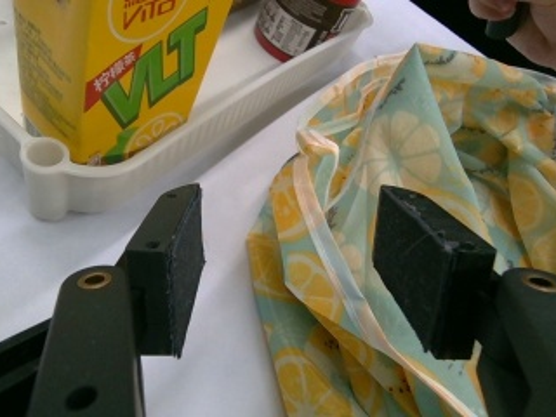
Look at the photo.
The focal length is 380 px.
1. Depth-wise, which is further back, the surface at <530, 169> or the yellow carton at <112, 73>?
surface at <530, 169>
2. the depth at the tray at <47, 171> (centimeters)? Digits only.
13.1
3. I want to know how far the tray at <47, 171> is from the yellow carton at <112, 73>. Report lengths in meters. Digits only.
0.043
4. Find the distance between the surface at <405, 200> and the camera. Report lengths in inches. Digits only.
3.7
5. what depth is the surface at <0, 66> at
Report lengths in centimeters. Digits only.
18.7
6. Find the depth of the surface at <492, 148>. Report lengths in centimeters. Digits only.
31.3
